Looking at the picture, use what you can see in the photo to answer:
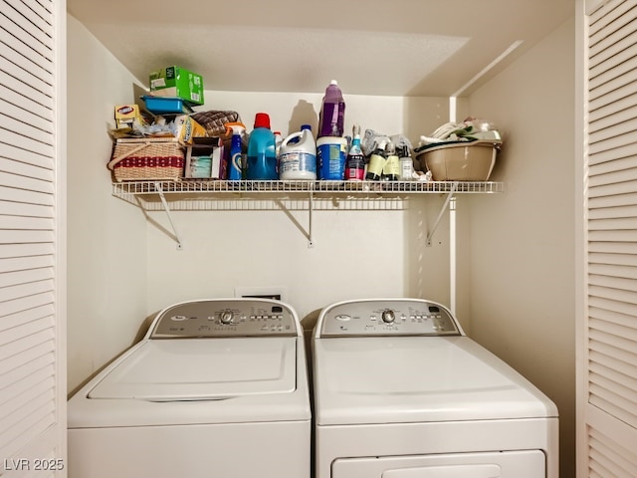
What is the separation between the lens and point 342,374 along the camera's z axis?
1206mm

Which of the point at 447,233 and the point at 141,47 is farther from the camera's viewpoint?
the point at 447,233

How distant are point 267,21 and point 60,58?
0.69 meters

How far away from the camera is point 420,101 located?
1.94 meters

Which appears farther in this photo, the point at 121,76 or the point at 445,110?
the point at 445,110

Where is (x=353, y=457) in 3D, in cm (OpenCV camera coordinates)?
(10, 62, 99)

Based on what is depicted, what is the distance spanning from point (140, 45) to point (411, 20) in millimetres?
1070

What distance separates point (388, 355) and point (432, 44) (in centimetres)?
126

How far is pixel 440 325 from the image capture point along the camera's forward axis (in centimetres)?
167

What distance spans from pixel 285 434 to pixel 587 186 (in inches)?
42.9

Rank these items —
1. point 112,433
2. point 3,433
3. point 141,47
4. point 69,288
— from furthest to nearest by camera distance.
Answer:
point 141,47
point 69,288
point 112,433
point 3,433

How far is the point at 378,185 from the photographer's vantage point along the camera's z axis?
166 cm

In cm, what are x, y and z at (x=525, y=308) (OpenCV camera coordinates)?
(89, 30, 151)

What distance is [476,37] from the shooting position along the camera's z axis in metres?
1.38

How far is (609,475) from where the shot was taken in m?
0.92

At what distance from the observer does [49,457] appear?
0.88 m

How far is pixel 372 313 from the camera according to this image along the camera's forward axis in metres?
1.69

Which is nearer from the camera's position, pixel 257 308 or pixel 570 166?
pixel 570 166

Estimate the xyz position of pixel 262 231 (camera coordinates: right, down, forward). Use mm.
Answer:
(-301, -40, 1880)

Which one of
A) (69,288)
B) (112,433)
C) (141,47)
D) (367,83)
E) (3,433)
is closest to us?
(3,433)

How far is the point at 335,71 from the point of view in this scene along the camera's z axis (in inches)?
64.4

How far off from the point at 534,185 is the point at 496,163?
11.9 inches

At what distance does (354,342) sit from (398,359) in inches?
10.2
